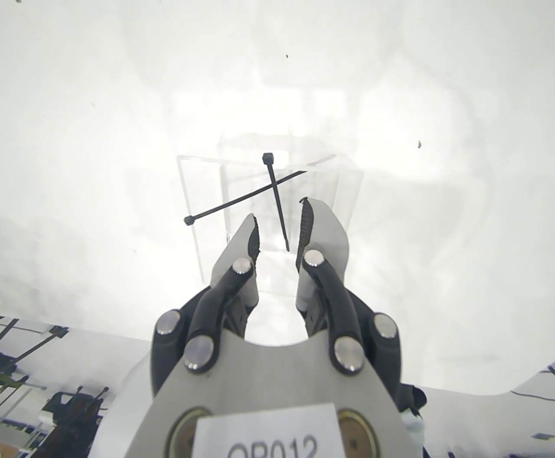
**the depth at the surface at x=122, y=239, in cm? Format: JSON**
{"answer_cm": 19}

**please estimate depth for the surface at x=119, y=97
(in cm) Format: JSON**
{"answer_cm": 13}

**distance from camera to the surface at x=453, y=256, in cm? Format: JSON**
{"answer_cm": 15}

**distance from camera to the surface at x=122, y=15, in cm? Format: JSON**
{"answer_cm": 10}

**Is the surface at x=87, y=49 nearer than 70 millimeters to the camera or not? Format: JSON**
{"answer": false}

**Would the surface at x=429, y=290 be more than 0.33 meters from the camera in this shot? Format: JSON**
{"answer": false}

